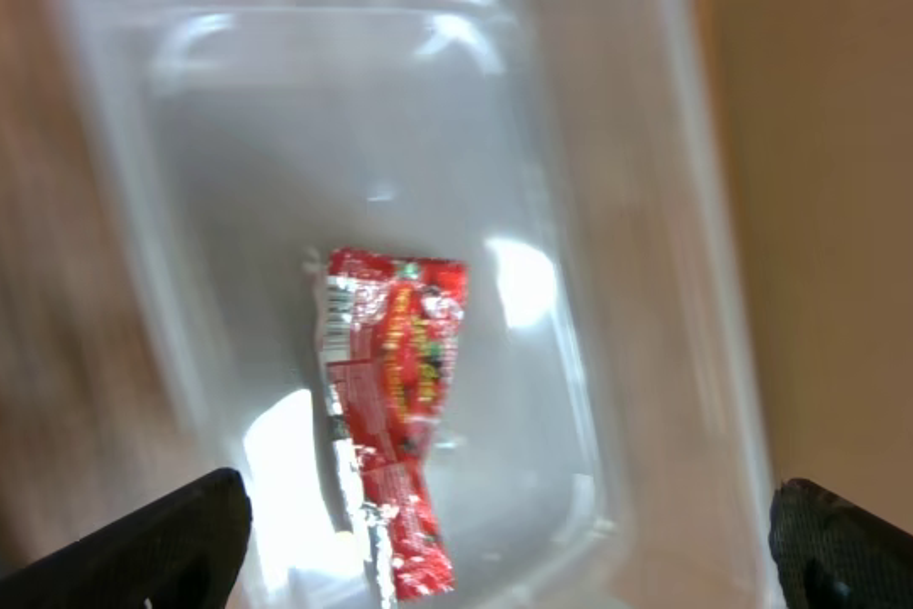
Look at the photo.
Input: Is the small red wrapper on the gripper's right or left side?
Output: The answer is left.
Input: How far forward of the tool tip is the small red wrapper, along the tool axis in millimetres?
Output: Something like 129 mm.
